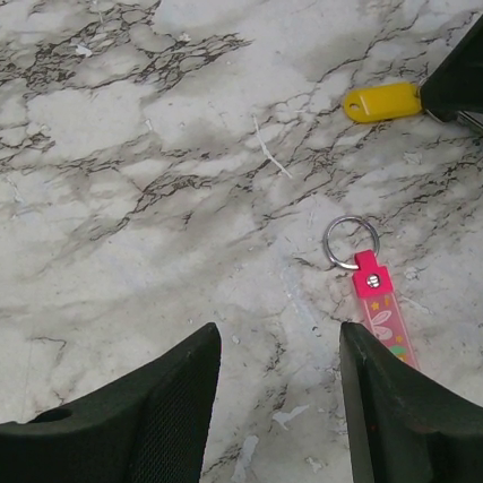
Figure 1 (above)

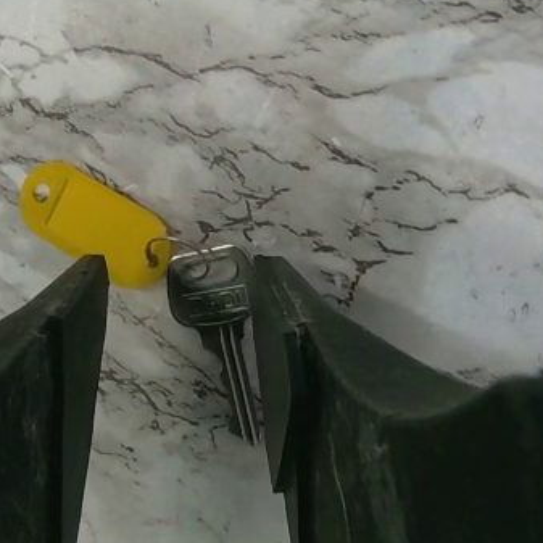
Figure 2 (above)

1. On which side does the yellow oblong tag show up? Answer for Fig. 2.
left
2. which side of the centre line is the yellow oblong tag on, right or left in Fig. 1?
right
